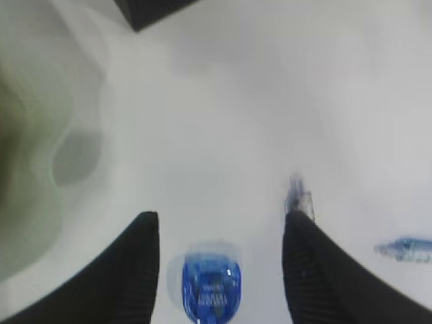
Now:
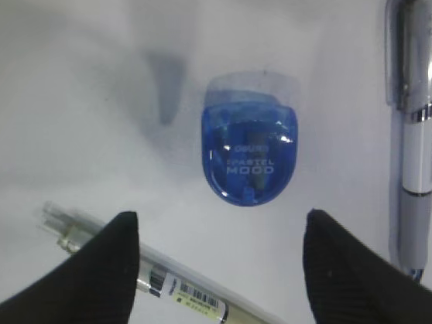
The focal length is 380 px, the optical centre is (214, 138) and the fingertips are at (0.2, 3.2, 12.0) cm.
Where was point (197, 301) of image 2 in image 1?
out of view
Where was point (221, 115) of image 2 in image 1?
[194, 266]
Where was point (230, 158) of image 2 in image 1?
[200, 294]
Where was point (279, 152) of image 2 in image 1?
[230, 291]
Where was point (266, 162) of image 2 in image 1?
[222, 296]
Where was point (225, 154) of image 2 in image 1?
[197, 291]
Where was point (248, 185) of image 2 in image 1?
[212, 313]
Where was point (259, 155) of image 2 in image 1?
[218, 291]
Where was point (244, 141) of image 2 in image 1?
[208, 283]
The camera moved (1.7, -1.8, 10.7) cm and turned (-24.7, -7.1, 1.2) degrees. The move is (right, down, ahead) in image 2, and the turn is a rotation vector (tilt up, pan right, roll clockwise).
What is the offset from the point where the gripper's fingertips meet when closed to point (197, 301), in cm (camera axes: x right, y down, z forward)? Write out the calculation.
Same point in image 1: out of view, so can't triangulate
Depth ≈ 17.4 cm
Right of the camera = (x - centre x) * depth / focal length = (197 - 214) * 17.4 / 380 = -0.8 cm
Down from the camera = (y - centre y) * depth / focal length = (301 - 138) * 17.4 / 380 = 7.5 cm
From the fingertips = (right, down, depth) - fingertips = (-0.8, 7.5, 17.4) - (0.2, 3.2, 12.0) = (-1.0, 4.3, 5.4) cm
Is that point where the fingertips would close? no
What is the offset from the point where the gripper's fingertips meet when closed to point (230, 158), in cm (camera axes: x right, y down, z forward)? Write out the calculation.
Same point in image 1: (200, 294)
Lens distortion: small
Corrected for the turn = (200, 294) rotated by (24.7, 7.1, -1.2) degrees = (249, 122)
Shift in y = 122 - 158 = -36 px
Pixels from centre = 122 - 138 = -16 px
Depth = (focal length * move down - pixels from centre * move ahead) / shift = (380 * (-1.8) - (-16) * 10.7) / (-36) = (-684 - (-171.2)) / (-36) = -512.8 / (-36) = 14.2 cm
Right of the camera = (x - centre x) * depth / focal length = (230 - 214) * 14.2 / 380 = 0.6 cm
Down from the camera = (y - centre y) * depth / focal length = (158 - 138) * 14.2 / 380 = 0.7 cm
From the fingertips = (right, down, depth) - fingertips = (0.6, 0.7, 14.2) - (0.2, 3.2, 12.0) = (0.4, -2.5, 2.2) cm
Is that point where the fingertips would close? no
